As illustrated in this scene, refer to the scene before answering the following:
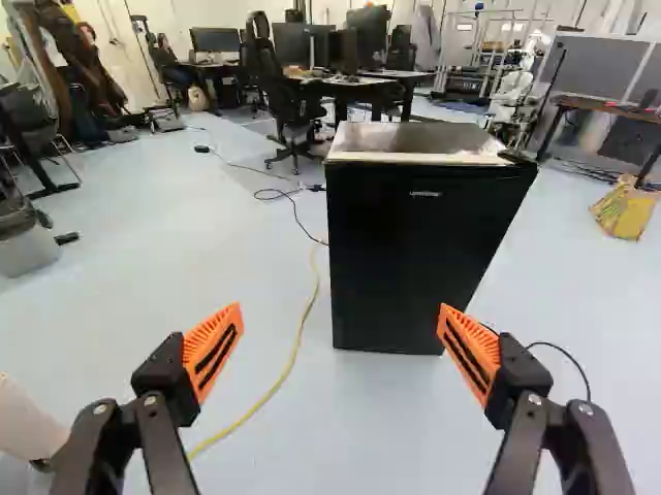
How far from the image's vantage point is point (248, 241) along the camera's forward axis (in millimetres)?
1631

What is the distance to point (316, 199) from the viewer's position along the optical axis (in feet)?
6.822

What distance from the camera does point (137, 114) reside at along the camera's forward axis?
3841 millimetres

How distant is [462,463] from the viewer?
0.752 m

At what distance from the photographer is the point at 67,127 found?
3143mm

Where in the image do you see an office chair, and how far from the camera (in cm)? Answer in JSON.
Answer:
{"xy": [290, 87], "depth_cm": 196.6}

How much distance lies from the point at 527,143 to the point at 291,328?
333.8cm

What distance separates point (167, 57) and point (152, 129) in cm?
184.3

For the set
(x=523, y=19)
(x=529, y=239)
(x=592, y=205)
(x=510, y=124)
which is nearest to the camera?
(x=529, y=239)

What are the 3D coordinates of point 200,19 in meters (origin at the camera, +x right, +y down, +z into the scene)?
(-2.577, -4.415, 4.345)

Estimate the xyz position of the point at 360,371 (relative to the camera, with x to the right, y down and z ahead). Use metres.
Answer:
(0.078, 0.447, 0.973)

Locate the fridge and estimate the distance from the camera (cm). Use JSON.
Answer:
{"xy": [412, 258], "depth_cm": 69.5}

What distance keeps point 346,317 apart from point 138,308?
1067 mm

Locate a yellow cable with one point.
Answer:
(292,357)

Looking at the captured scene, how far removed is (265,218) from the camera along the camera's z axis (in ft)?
6.107

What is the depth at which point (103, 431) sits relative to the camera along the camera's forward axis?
0.092m

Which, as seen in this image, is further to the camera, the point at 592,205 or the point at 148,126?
the point at 148,126

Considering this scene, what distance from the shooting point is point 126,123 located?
3.701 metres

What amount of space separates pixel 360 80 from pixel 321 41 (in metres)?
1.073

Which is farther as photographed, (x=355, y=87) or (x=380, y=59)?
(x=380, y=59)
